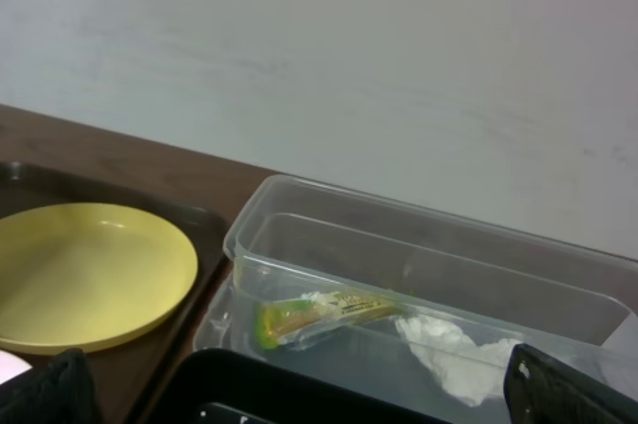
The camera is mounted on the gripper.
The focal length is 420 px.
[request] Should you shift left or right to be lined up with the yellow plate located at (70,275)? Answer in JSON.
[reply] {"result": "left"}
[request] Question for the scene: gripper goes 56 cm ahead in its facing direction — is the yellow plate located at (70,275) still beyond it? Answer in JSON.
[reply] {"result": false}
